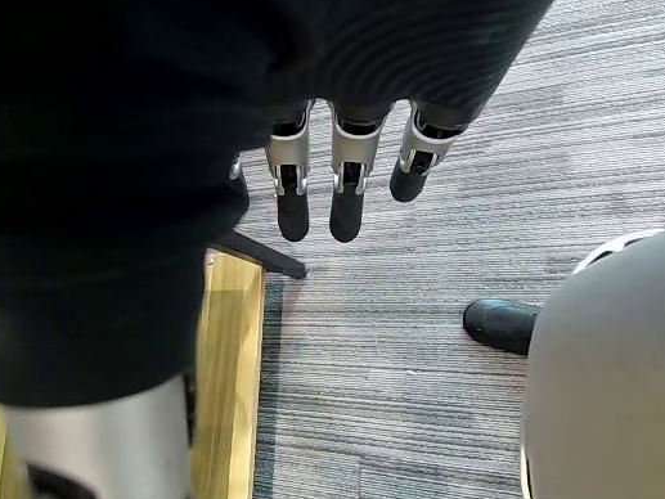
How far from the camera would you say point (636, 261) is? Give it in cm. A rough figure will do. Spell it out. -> Sixteen centimetres
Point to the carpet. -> (437, 378)
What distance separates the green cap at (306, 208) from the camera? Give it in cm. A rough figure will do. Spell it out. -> Not in this picture
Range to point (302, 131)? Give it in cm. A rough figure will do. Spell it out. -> Twelve centimetres
